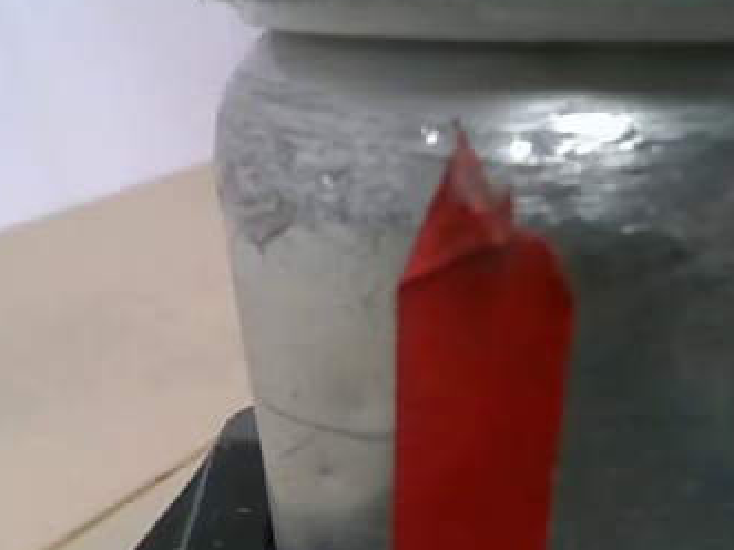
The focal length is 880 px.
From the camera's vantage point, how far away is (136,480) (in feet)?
1.015

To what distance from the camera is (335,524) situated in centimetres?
5.9

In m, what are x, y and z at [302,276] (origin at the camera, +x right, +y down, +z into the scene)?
(-0.004, 0.000, 0.058)

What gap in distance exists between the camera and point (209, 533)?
0.220 ft

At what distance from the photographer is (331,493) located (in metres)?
0.059

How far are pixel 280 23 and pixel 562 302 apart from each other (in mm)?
26

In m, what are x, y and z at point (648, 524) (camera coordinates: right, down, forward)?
(0.018, 0.016, 0.054)

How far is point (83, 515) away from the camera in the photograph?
0.291m

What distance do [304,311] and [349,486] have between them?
0.012 meters

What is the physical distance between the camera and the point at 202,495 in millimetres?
71

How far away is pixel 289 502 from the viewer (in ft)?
0.202

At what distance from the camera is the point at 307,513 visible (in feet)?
0.198

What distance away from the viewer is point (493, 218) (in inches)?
2.13

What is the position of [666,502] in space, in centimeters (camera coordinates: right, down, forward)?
(1.9, 1.4, 5.4)
